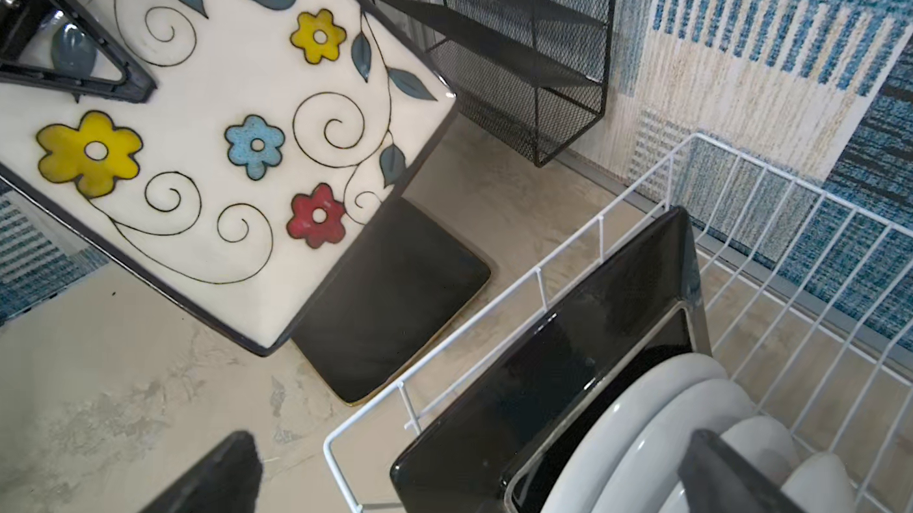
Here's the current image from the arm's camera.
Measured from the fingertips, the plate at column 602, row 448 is 14.4 cm away.
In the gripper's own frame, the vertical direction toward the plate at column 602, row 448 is down.
